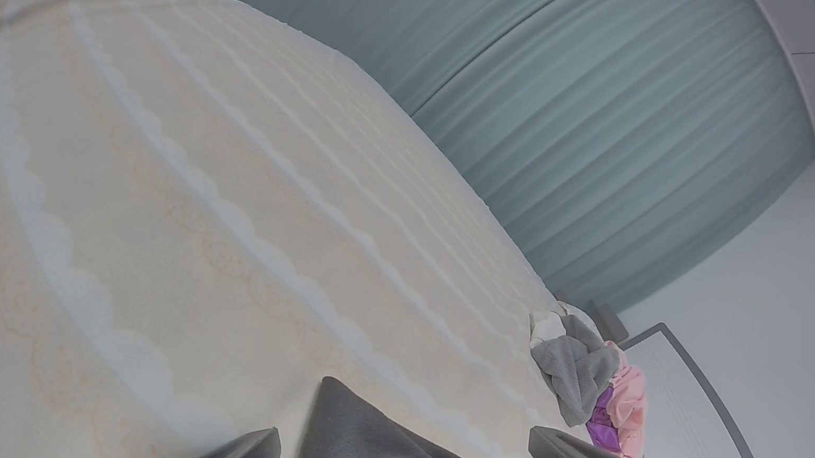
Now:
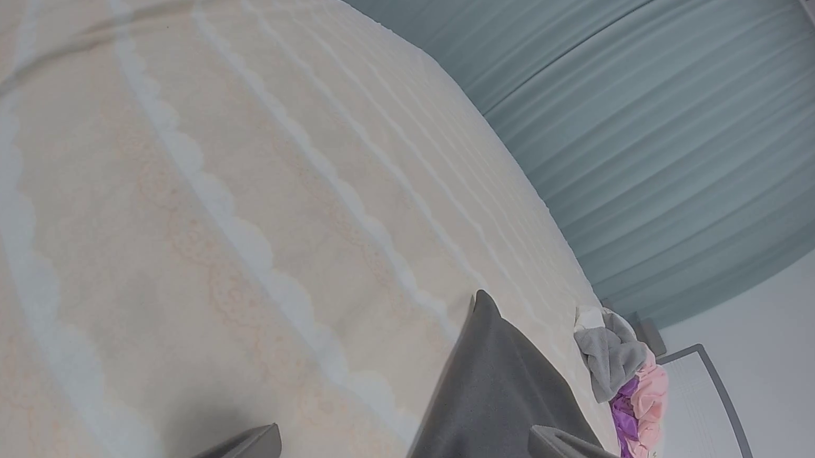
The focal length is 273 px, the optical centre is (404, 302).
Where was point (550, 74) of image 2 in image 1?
[478, 67]
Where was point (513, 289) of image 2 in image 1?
[430, 325]
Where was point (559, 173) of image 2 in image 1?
[496, 169]
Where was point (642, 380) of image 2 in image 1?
[616, 386]
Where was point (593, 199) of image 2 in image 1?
[534, 192]
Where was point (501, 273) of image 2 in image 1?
[405, 305]
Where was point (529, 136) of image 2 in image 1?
[461, 134]
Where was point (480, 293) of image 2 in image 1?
[339, 366]
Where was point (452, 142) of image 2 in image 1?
[346, 132]
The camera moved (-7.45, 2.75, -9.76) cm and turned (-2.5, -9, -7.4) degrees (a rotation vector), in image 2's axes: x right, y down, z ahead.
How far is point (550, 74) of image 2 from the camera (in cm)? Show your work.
Same point in image 1: (478, 67)
Lens distortion: too large to triangulate
Depth ≈ 102.6 cm
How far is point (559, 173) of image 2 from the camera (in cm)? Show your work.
Same point in image 1: (496, 169)
Lens distortion: too large to triangulate
Depth ≈ 126.7 cm
